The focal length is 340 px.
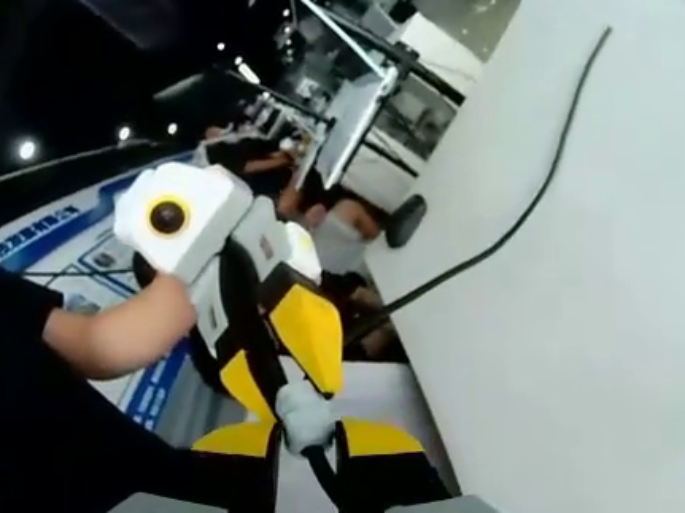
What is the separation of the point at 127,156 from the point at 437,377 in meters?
3.780

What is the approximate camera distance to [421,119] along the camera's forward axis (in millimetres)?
2290

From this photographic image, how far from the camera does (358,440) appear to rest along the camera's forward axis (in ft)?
0.300

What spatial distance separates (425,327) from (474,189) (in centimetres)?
20.1

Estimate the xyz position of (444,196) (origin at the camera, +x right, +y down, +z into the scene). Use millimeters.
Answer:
(161, -93, 507)

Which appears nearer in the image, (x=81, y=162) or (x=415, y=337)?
(x=415, y=337)

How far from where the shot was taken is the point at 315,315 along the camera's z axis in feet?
0.467

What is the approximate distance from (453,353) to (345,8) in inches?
214.20

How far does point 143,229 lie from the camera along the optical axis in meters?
0.171

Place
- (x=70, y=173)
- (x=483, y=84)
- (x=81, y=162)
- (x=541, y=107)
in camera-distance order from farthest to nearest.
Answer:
(x=81, y=162)
(x=70, y=173)
(x=483, y=84)
(x=541, y=107)

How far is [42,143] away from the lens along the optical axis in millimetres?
1894

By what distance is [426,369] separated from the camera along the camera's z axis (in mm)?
354

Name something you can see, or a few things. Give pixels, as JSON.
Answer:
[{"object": "cable", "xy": [328, 474]}]

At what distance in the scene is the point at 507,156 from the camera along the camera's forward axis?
0.396 metres

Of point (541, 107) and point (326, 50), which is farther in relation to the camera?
point (326, 50)

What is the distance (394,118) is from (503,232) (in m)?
2.178

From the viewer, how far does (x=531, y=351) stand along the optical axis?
24.5cm

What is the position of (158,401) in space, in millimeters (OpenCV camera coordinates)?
(-947, 773, 1462)
